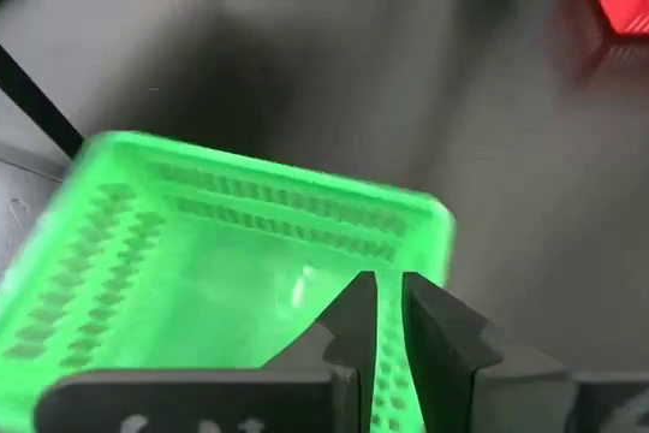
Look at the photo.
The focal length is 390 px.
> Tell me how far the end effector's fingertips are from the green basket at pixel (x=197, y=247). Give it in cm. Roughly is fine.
14 cm
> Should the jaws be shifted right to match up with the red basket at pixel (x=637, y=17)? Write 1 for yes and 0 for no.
1
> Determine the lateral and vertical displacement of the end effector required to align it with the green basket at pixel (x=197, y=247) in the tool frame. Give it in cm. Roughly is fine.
left by 10 cm and down by 3 cm
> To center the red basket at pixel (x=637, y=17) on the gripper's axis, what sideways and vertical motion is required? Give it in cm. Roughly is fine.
right by 20 cm and up by 10 cm
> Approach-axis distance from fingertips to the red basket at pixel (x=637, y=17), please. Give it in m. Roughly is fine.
0.23 m
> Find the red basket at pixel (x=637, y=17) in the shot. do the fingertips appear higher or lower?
lower
